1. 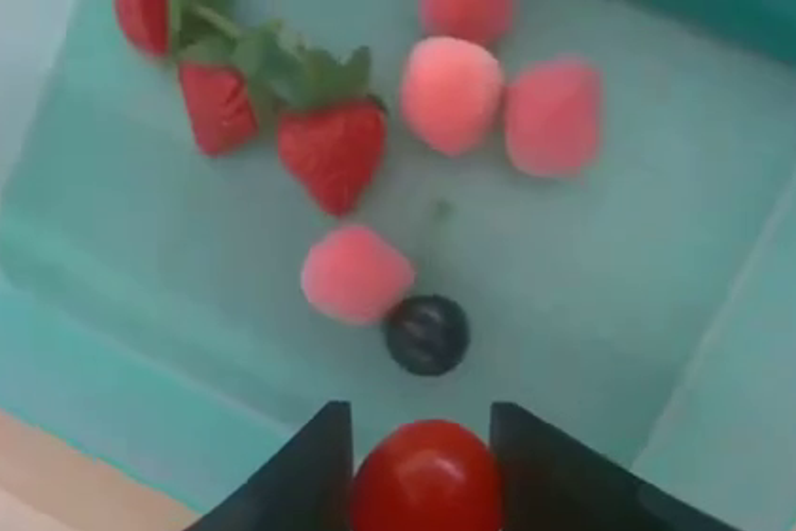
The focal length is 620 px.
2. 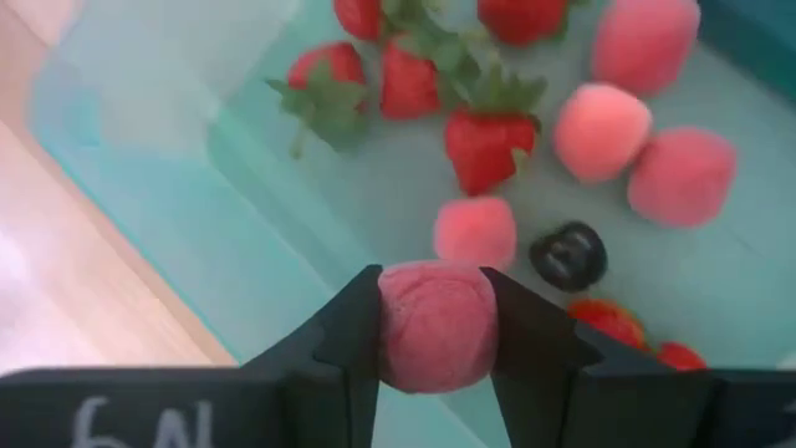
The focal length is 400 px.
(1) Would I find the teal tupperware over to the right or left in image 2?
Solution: left
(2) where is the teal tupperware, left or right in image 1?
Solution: right
